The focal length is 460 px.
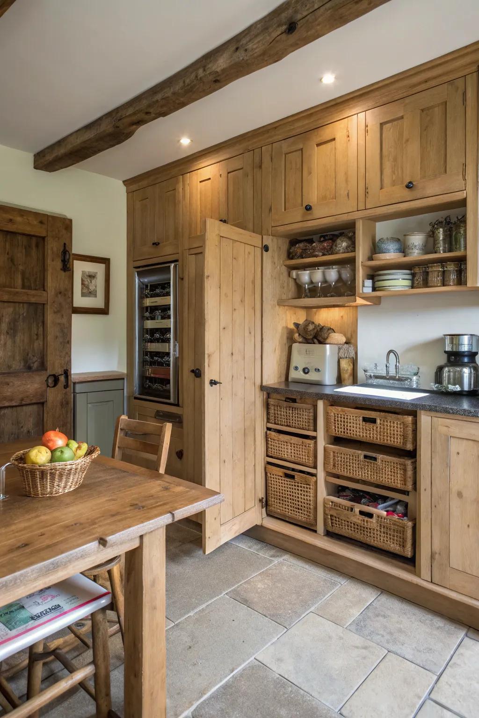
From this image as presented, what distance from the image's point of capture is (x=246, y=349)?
2848 mm

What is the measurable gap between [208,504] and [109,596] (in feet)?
1.34

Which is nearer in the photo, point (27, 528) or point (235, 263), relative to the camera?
point (27, 528)

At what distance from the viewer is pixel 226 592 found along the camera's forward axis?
234cm

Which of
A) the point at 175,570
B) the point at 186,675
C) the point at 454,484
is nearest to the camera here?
the point at 186,675

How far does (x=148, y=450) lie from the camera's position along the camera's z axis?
200 cm

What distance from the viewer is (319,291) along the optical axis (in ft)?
10.2

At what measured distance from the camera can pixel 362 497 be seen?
104 inches

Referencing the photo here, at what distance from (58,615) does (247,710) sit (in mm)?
814

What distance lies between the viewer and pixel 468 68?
7.30ft

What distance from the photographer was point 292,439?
9.20 feet

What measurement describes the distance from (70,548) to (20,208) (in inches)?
118

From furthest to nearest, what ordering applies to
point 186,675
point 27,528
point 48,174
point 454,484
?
point 48,174, point 454,484, point 186,675, point 27,528

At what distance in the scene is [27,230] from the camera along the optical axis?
11.0 feet

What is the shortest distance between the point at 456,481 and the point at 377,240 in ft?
4.66

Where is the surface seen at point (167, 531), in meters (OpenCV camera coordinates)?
(-0.47, 1.13, 3.01)

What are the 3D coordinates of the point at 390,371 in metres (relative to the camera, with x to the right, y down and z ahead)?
(0.93, 0.08, 2.85)

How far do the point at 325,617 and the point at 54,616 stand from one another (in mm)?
1360

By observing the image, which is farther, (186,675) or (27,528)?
(186,675)

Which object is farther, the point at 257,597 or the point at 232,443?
the point at 232,443

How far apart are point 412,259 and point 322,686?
2.03m

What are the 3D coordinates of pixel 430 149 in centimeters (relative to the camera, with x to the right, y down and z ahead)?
(98, -108, 237)

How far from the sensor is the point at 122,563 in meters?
2.25
